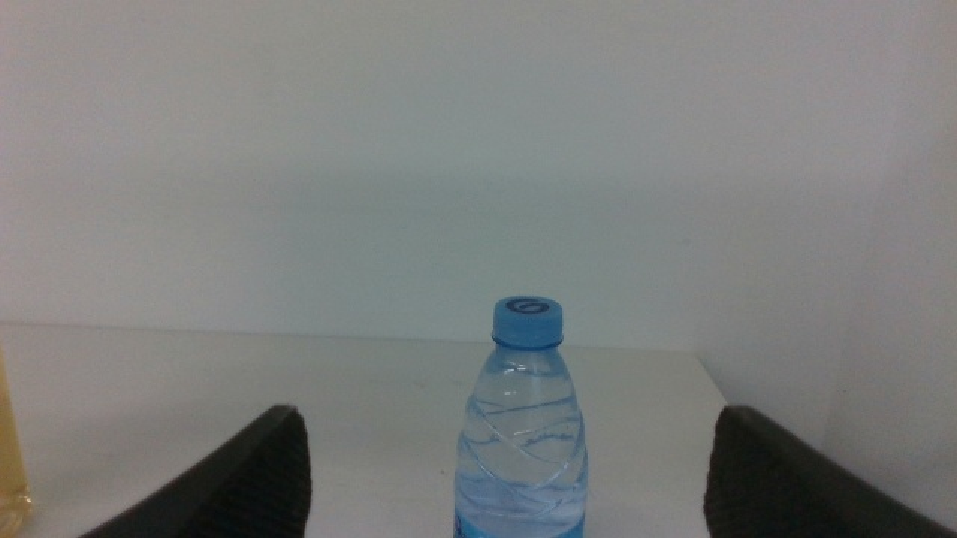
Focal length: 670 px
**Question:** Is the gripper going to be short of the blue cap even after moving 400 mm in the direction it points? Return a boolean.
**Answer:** false

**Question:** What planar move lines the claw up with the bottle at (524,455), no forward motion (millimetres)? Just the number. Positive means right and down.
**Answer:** +15, +108

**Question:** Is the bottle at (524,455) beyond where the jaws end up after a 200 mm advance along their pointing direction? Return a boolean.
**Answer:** false

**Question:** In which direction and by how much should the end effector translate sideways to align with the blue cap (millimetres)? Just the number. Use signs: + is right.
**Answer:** +16

